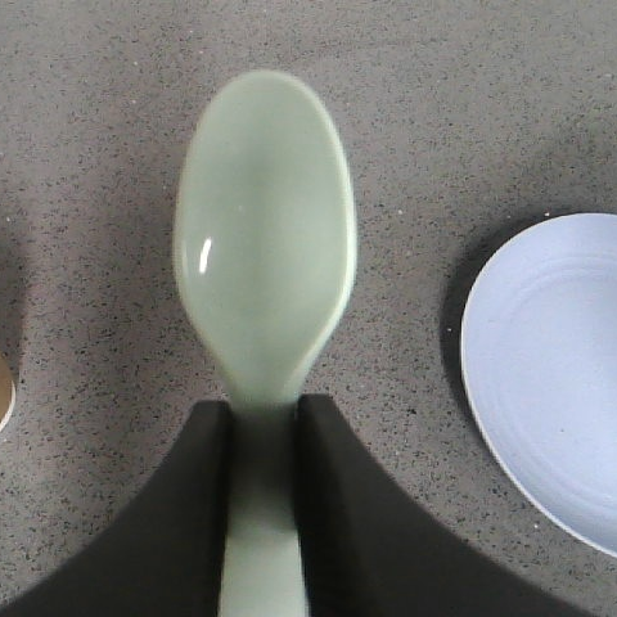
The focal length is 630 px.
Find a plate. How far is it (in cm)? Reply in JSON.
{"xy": [572, 343], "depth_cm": 41.7}
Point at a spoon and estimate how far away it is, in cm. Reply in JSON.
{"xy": [266, 219], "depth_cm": 12.6}
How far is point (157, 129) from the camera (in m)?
0.470
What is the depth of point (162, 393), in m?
0.391
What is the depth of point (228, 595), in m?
0.121
